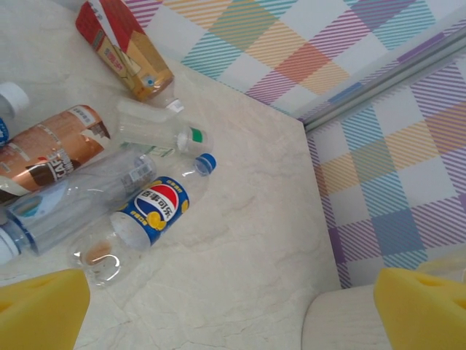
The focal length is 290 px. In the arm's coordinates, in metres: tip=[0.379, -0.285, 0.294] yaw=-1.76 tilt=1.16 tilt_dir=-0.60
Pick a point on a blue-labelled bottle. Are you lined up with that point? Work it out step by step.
Blue-labelled bottle: pixel (154, 211)
Spot straight below the gripper: (33, 326)
Gap right in the picture ≈ 0.071 m
Gap up in the picture ≈ 0.114 m
Picture right, in the arm's axes = (cos(yaw), sin(yaw)) = (cos(-1.76), sin(-1.76)) = (-0.188, -0.982)
Picture up, in the arm's axes = (-sin(yaw), cos(yaw)) = (0.982, -0.188)
Move = gap right × picture right + gap up × picture up = 0.071 × (-0.188, -0.982) + 0.114 × (0.982, -0.188) = (0.099, -0.091) m
Goal = tip + move = (0.379, -0.285) + (0.099, -0.091) = (0.478, -0.376) m
Length of the move = √(0.099² + (-0.091)²) = 0.134 m
Lined up (within 0.02 m)? 0.134 ≥ 0.02, so no
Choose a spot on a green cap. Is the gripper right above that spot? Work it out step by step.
Green cap: pixel (196, 136)
Spot straight below the gripper: (33, 326)
Gap right in the picture ≈ 0.123 m
Gap up in the picture ≈ 0.253 m
Picture right, in the arm's axes = (cos(yaw), sin(yaw)) = (cos(-1.76), sin(-1.76)) = (-0.188, -0.982)
Picture up, in the arm's axes = (-sin(yaw), cos(yaw)) = (0.982, -0.188)
Move = gap right × picture right + gap up × picture up = 0.123 × (-0.188, -0.982) + 0.253 × (0.982, -0.188) = (0.225, -0.168) m
Goal = tip + move = (0.379, -0.285) + (0.225, -0.168) = (0.604, -0.453) m
Length of the move = √(0.225² + (-0.168)²) = 0.281 m
Lined up (within 0.02 m)? 0.281 ≥ 0.02, so no
